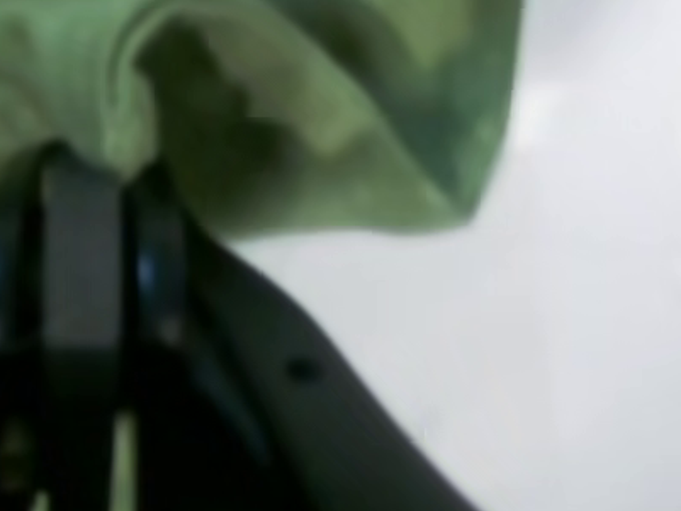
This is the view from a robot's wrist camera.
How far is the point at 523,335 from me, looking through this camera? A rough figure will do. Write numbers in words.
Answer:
eighteen centimetres
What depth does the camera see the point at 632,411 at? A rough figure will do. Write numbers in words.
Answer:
eighteen centimetres
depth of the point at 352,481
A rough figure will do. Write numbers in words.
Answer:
seven centimetres
